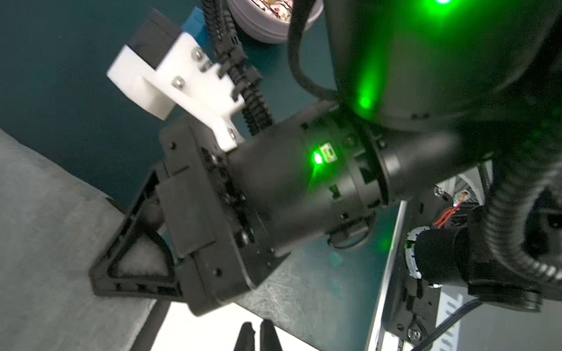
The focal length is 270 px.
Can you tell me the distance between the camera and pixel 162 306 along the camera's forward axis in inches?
5.43

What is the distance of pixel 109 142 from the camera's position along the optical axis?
0.773 feet

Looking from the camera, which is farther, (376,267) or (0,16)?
(376,267)

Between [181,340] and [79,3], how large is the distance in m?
0.312

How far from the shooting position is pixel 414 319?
0.330 metres

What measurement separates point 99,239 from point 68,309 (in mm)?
40

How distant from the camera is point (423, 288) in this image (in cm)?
34.1

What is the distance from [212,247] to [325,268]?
22.9 cm

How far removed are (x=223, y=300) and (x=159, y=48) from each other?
0.391 feet

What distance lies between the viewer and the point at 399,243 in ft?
1.174

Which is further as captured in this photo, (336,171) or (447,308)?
(447,308)

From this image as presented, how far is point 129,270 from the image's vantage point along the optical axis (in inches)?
5.43

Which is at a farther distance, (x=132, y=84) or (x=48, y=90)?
(x=48, y=90)

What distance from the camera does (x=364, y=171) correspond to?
108 mm

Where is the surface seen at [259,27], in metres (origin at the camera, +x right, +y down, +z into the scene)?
(-0.025, -0.150, 0.300)

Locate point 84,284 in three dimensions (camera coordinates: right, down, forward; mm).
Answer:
(-111, 57, 139)

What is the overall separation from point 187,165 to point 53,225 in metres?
0.106

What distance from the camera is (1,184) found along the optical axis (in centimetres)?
14.9

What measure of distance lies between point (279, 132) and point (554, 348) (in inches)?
23.34

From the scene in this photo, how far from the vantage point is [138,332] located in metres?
0.133

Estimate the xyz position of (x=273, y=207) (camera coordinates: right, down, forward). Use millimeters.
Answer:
(-4, 12, 111)

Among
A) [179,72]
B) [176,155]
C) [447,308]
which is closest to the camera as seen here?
[176,155]

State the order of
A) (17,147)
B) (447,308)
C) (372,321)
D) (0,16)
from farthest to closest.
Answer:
1. (447,308)
2. (372,321)
3. (0,16)
4. (17,147)
